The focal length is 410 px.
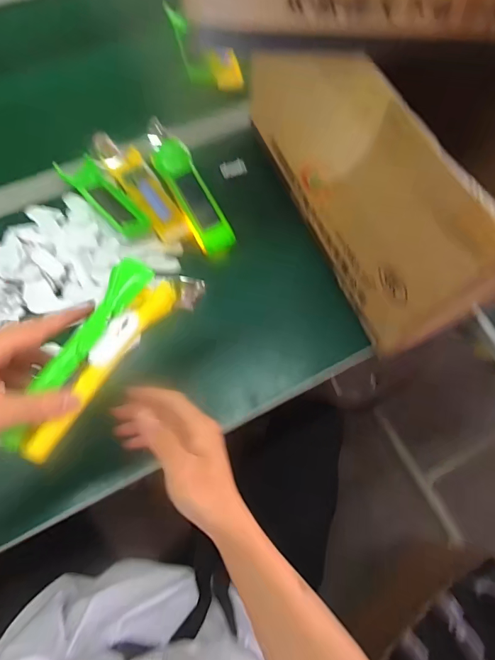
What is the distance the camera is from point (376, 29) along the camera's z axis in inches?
11.71

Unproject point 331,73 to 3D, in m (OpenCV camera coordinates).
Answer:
(0.078, -0.237, 0.376)

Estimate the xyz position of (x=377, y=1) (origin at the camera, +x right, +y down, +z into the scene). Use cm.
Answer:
(9.1, -23.0, 28.4)

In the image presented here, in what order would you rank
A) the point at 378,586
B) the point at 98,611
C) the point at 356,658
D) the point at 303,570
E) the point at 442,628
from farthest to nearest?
the point at 378,586, the point at 442,628, the point at 303,570, the point at 98,611, the point at 356,658

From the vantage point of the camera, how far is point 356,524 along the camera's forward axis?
3.725 feet

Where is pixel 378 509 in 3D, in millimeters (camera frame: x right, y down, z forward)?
(360, 492, 1119)

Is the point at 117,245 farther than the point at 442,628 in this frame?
No

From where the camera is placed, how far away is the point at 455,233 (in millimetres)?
316

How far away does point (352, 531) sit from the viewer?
1.129m

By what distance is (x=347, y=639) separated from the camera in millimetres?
348

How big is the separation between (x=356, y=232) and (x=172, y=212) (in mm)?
243

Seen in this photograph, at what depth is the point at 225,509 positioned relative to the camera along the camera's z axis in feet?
1.167

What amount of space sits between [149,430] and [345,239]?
12.21 inches

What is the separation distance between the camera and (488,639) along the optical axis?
76.4 centimetres

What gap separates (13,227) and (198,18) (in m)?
0.377

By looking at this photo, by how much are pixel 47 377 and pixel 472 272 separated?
0.334 meters

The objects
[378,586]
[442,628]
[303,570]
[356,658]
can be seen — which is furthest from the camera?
[378,586]

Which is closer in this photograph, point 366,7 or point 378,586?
point 366,7

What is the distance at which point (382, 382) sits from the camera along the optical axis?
1.022 metres

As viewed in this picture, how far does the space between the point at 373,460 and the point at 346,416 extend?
0.157 meters

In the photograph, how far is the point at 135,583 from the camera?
0.542 meters

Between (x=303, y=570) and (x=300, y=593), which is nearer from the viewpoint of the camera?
(x=300, y=593)

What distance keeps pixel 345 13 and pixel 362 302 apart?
0.291 meters
